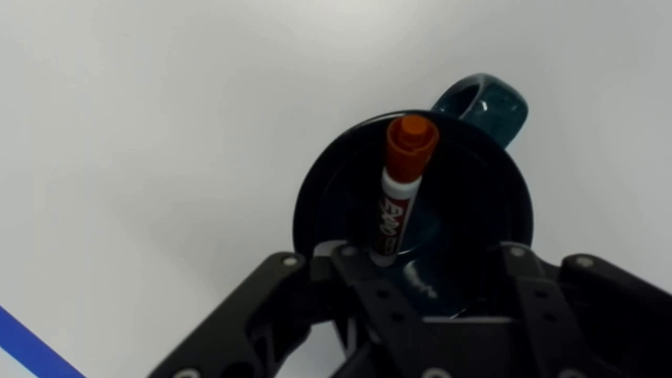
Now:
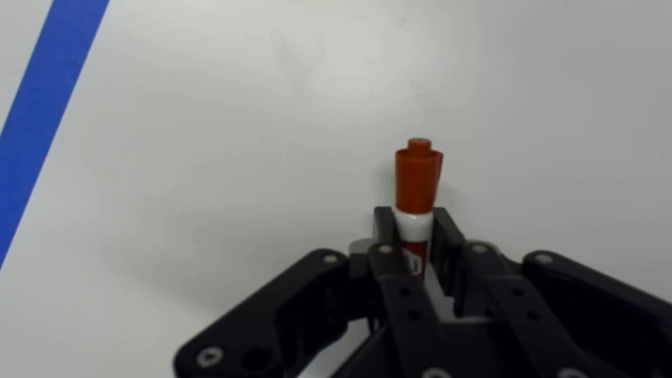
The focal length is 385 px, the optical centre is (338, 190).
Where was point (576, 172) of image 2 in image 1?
out of view
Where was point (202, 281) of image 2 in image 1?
out of view
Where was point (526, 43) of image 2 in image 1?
out of view
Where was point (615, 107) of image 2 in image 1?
out of view
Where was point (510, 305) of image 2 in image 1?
on the gripper
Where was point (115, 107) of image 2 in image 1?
out of view
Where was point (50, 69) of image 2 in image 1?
out of view
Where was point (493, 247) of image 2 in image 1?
on the gripper
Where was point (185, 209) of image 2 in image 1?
out of view
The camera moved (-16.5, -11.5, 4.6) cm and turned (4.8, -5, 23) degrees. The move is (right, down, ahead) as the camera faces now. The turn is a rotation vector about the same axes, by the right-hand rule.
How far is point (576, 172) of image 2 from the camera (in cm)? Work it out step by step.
In image 1: out of view, so can't triangulate
Depth ≈ 18.8 cm
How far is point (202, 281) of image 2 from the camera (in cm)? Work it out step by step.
In image 1: out of view, so can't triangulate
Depth ≈ 19.1 cm
